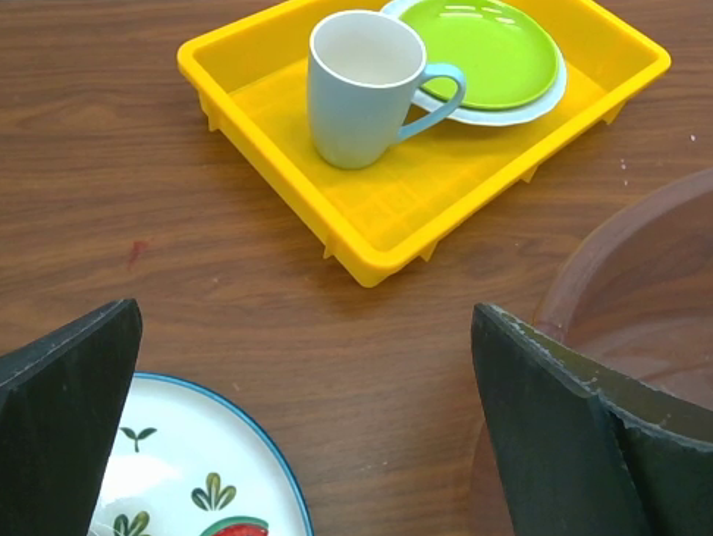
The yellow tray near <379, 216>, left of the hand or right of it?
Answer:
right
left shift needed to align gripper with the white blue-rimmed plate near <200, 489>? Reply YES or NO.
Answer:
YES
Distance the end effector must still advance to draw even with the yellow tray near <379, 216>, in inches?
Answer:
8.8 in
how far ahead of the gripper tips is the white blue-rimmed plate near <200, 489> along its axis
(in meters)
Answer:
0.012 m
